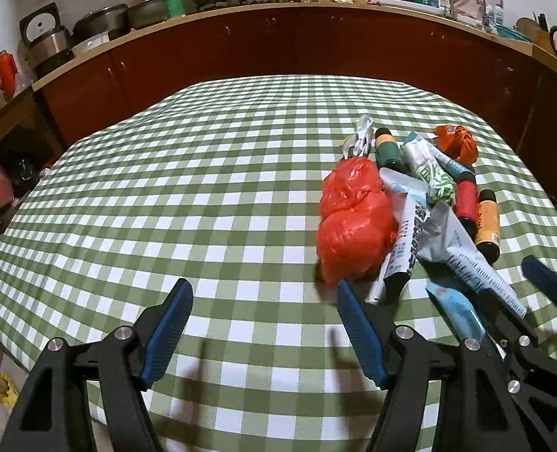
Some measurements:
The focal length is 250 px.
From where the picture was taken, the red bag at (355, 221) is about 0.137 m away.
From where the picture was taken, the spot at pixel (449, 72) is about 1.137 m away.
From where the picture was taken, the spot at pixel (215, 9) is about 1.227 m away.
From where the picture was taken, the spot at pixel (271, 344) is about 0.134 m away.
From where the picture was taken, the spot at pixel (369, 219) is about 0.138 m away.
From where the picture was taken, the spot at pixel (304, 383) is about 0.118 m away.
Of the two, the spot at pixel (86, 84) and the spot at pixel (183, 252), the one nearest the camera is the spot at pixel (183, 252).
